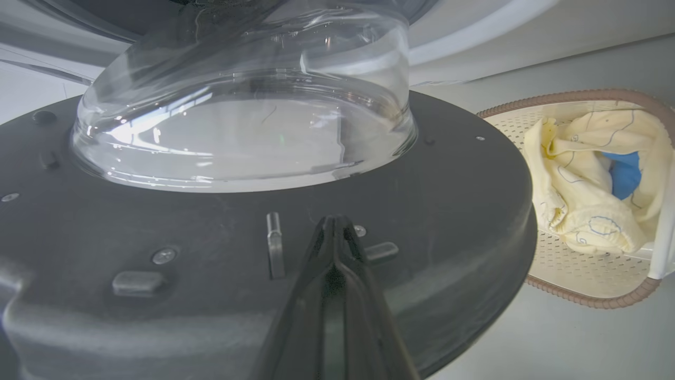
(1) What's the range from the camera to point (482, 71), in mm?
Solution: 510
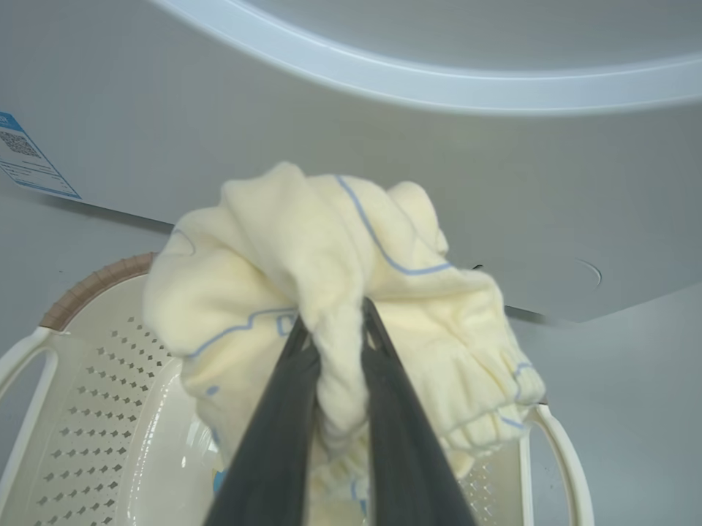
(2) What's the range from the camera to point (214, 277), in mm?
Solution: 108
